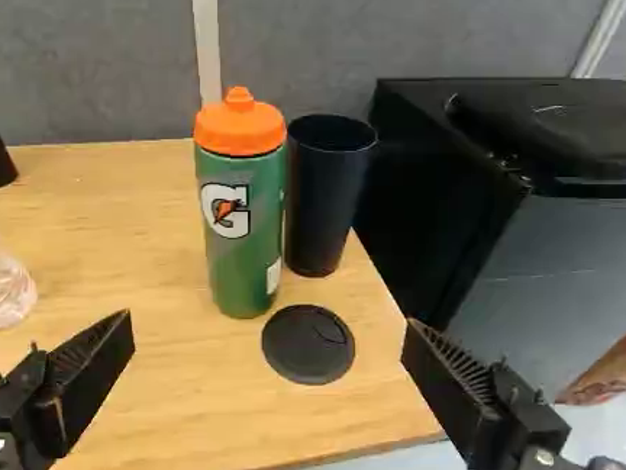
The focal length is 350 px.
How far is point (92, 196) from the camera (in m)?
0.515
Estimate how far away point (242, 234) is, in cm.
28.5
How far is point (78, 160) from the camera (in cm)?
59.6
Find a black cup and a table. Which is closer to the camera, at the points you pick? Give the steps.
Black cup: pixel (325, 195), depth ≈ 32.3 cm
Table: pixel (154, 422), depth ≈ 27.8 cm
Compare the depths: 27.8 < 32.3
Answer: table
